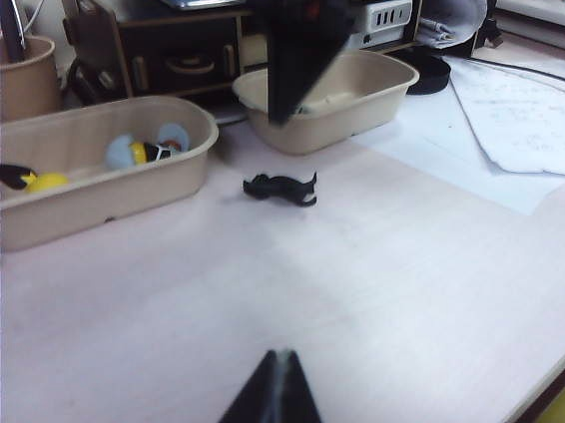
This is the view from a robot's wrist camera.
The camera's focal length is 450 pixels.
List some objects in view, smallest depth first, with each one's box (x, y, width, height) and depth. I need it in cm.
toy figurine: [0, 164, 69, 30]; 32.4 cm
beige plastic bin: [0, 36, 62, 86]; 34.3 cm
toy figurine: [105, 123, 85, 47]; 34.4 cm
toy figurine: [243, 173, 74, 34]; 35.2 cm
beige plastic bin: [0, 97, 219, 153]; 36.3 cm
beige plastic bin: [233, 51, 185, 104]; 52.0 cm
black tape roll: [389, 47, 61, 48]; 55.7 cm

